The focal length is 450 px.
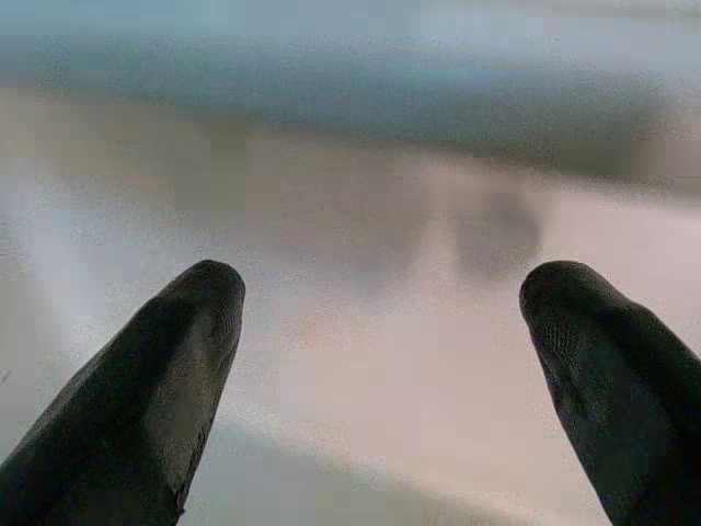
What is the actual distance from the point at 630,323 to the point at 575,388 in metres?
0.016

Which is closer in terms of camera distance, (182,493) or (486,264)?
(182,493)

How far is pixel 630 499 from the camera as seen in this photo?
6.7 cm

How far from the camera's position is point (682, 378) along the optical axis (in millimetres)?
61

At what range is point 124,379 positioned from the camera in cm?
6.0

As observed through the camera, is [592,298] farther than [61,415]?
Yes

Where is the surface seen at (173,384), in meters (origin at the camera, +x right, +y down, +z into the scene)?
(-0.026, 0.018, 0.065)

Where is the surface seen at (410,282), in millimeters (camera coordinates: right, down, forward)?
(18, 7, 135)

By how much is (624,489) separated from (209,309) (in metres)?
0.075

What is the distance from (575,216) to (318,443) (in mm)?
125

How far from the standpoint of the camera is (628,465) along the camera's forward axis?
0.218 ft

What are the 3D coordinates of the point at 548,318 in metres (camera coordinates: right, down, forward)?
(0.040, 0.012, 0.089)

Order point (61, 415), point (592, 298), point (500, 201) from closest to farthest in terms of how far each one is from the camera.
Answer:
point (61, 415), point (592, 298), point (500, 201)

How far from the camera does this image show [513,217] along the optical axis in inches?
4.77

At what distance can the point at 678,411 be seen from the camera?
0.058m

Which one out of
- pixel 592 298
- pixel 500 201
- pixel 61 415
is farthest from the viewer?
pixel 500 201

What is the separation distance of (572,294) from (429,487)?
0.396 ft

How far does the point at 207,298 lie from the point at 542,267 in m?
0.071

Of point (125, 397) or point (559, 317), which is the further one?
point (559, 317)

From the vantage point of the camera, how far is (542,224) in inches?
4.69

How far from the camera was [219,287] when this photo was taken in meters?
0.089

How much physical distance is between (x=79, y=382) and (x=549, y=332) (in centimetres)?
8.3

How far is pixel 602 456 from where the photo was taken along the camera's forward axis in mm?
72
